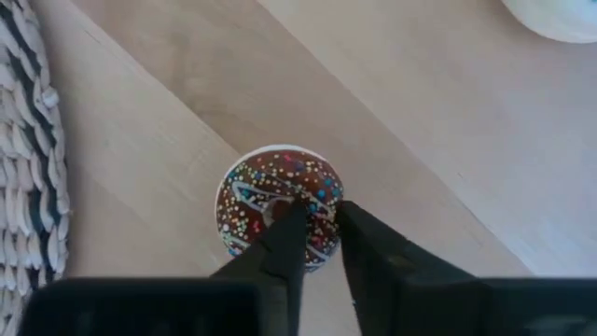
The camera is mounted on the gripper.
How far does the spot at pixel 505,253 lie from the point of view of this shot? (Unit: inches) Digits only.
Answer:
5
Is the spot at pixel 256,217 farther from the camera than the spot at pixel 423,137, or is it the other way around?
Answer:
spot at pixel 423,137
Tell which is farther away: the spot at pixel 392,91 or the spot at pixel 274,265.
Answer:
spot at pixel 392,91
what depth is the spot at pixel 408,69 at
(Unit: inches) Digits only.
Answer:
5
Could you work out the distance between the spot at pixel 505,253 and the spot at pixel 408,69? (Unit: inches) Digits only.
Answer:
3
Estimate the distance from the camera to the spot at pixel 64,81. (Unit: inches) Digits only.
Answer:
4
